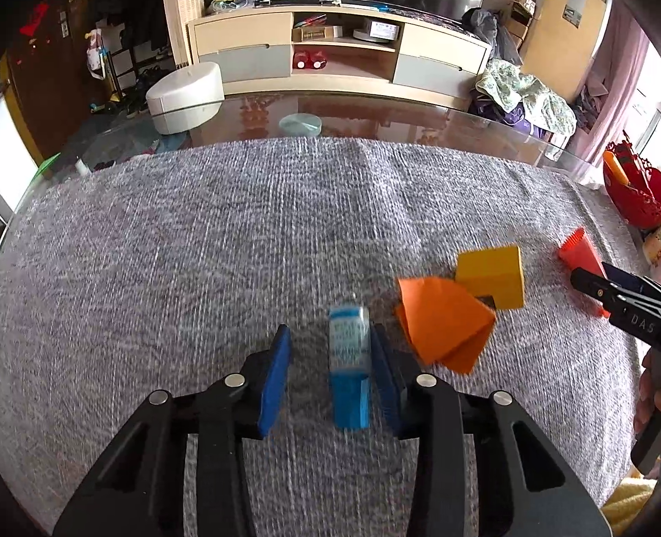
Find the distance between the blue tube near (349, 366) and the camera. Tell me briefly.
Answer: Somewhere near 0.106m.
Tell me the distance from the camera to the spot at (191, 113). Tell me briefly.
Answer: Around 0.242m.
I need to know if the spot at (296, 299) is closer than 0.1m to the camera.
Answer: nope
